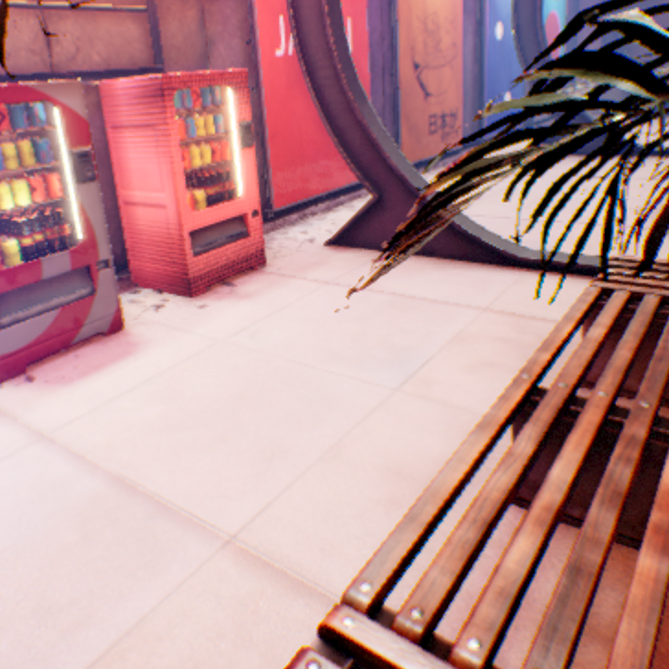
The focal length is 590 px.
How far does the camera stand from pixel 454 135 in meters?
11.9

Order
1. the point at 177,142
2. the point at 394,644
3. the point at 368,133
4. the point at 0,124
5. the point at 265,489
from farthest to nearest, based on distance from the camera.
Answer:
the point at 368,133
the point at 177,142
the point at 0,124
the point at 265,489
the point at 394,644

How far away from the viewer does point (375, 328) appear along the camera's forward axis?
4672mm

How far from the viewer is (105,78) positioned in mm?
5218

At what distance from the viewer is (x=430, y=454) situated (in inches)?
126

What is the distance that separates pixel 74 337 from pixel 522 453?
142 inches

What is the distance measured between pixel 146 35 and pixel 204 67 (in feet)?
2.82

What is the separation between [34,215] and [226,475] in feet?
8.39

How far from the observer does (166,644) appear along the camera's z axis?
2.23 meters

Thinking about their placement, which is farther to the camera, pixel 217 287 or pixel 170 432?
pixel 217 287

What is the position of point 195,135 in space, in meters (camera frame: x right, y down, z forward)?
(-1.33, -1.90, 5.30)

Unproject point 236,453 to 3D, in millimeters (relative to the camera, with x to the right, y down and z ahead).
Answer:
(-548, 625, 3260)

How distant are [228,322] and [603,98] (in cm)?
1820

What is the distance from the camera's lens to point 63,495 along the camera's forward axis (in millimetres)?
2986

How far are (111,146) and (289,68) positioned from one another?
9.86ft

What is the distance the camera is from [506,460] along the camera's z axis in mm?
2108

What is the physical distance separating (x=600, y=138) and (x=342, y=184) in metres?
5.69

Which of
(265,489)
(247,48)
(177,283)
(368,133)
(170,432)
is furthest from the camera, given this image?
(247,48)

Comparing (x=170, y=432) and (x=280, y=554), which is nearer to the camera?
(x=280, y=554)

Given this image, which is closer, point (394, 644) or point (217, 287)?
point (394, 644)

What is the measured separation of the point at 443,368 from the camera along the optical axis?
4.03 m

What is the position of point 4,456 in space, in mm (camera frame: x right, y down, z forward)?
(-1889, 685, 3303)

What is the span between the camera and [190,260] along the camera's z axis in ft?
17.6
